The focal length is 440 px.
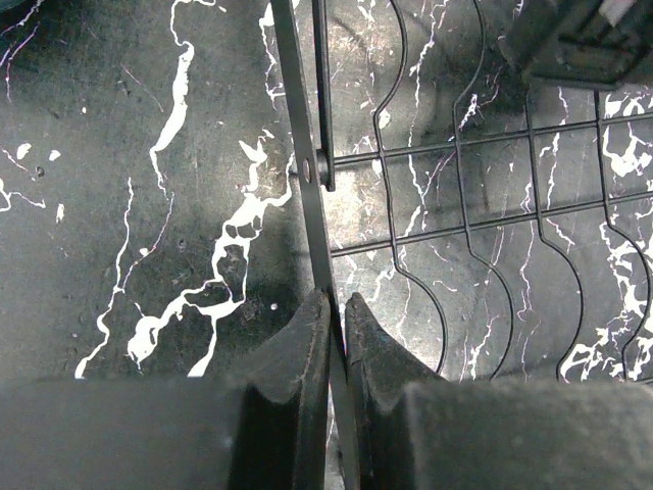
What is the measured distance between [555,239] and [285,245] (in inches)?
5.46

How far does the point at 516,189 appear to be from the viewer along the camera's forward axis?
0.218m

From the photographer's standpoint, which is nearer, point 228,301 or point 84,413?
point 84,413

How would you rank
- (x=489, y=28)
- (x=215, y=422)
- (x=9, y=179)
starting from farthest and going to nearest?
(x=489, y=28), (x=9, y=179), (x=215, y=422)

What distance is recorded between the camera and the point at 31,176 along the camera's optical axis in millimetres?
187

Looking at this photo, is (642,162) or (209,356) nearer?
(209,356)

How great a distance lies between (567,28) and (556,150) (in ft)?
0.376

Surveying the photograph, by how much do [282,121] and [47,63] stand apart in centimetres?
9.8

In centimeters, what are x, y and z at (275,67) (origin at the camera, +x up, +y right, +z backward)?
(7.9, -2.2, -19.8)

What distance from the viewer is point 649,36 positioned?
0.116 meters

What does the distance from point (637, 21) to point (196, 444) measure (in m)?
0.139

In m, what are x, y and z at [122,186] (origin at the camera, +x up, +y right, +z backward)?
(0.025, -0.087, -0.192)

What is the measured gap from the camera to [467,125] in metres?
0.213

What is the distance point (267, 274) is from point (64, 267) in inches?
3.36

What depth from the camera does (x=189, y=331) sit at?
20.0 centimetres

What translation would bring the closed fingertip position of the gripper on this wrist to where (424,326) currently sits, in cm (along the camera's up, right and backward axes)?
(-2.1, 4.5, -6.6)

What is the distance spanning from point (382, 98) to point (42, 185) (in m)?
0.152

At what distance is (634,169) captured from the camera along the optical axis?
0.227 m

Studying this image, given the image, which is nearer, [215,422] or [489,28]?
[215,422]

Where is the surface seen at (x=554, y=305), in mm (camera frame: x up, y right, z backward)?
(-32, 120, -225)

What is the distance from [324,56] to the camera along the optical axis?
18.7 centimetres

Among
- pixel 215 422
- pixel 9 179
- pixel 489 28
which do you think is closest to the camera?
pixel 215 422

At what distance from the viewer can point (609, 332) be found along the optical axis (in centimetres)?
23.1

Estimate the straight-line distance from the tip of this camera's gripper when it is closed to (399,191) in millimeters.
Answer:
81

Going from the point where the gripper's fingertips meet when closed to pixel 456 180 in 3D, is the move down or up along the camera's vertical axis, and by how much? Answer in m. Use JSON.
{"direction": "up", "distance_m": 0.051}

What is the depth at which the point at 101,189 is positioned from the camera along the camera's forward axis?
19.1 centimetres

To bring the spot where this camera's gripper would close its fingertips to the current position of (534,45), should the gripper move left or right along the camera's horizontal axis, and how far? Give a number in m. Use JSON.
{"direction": "right", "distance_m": 0.056}
